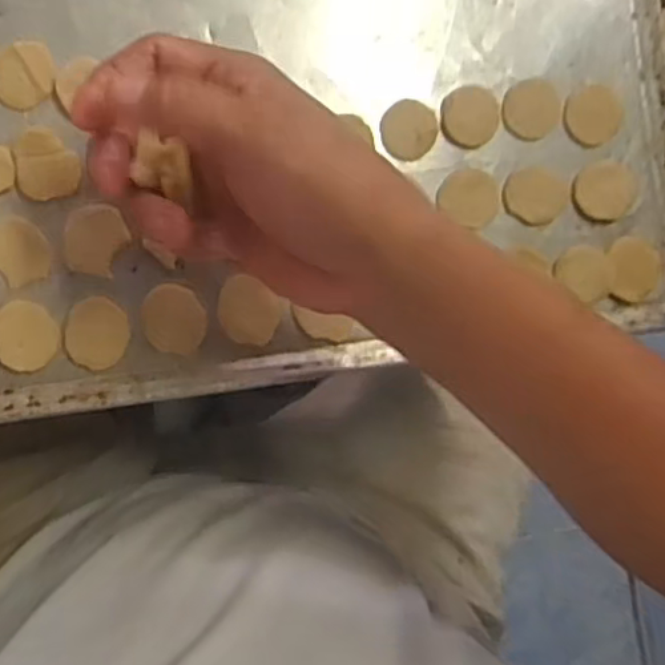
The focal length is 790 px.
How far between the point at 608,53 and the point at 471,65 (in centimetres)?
7.7

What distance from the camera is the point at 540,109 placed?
0.42m

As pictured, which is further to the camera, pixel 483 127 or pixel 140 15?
pixel 483 127

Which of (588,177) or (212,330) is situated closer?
(212,330)

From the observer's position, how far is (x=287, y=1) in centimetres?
38.3

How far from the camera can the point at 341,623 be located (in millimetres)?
373

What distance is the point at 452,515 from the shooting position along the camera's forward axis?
24.11 inches

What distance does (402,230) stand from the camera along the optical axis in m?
0.28

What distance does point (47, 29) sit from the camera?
1.143ft

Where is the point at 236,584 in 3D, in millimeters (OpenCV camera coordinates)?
(-47, 119, 379)

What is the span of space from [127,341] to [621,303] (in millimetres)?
255

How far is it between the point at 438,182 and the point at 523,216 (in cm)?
4.7

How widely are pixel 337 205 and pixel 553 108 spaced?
0.652ft

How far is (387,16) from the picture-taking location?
399mm

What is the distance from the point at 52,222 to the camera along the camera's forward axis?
1.148ft

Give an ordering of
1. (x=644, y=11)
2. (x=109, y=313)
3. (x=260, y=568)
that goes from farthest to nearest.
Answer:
(x=644, y=11) → (x=260, y=568) → (x=109, y=313)

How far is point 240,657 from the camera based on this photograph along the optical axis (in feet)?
1.10

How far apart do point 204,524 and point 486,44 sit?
11.56 inches

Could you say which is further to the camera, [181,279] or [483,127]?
[483,127]

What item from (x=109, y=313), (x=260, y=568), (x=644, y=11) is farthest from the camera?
(x=644, y=11)

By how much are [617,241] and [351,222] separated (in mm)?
207

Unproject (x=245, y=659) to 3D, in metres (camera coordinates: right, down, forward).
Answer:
(-0.037, 0.135, 0.336)

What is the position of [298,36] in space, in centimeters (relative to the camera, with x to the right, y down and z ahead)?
(-1.7, -14.7, 38.5)
